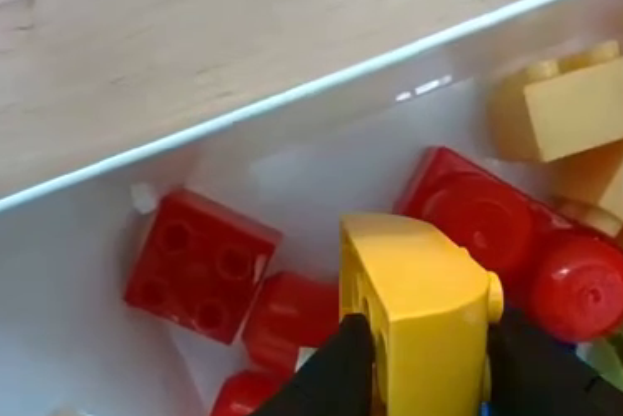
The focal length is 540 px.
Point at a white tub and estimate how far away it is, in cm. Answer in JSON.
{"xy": [27, 343], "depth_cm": 10.9}
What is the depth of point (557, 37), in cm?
15.3
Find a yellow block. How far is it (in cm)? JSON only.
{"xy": [573, 104], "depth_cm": 12.9}
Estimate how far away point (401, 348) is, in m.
0.083
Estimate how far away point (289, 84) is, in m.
0.159
